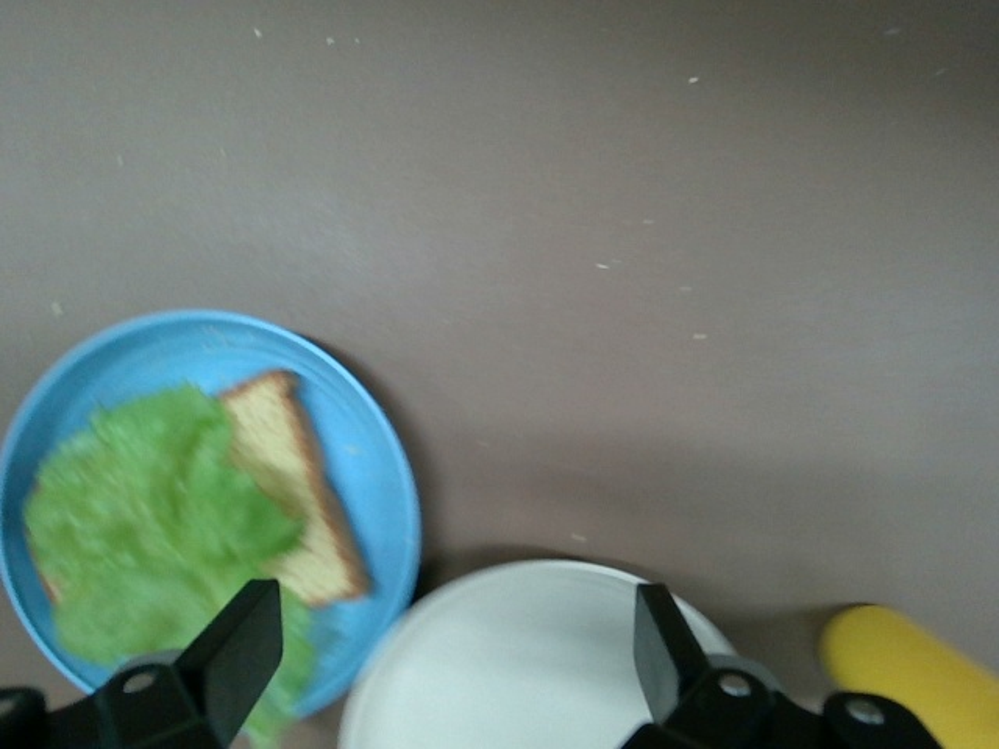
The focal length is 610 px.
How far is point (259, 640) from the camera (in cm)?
13.6
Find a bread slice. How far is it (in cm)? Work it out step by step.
Pixel: (275, 445)
Edge pixels: (251, 380), (329, 601)
Size in the image = √((329 - 251)² + (601 - 380)²) = 234 px
Real size ≈ 11.0 cm
Depth = focal length · real size / size in the image = 610 · 11.0 / 234 = 28.7 cm
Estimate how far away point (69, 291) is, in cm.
29.9
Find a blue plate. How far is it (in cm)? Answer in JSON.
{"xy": [209, 350], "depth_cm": 28.8}
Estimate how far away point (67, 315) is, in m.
0.299
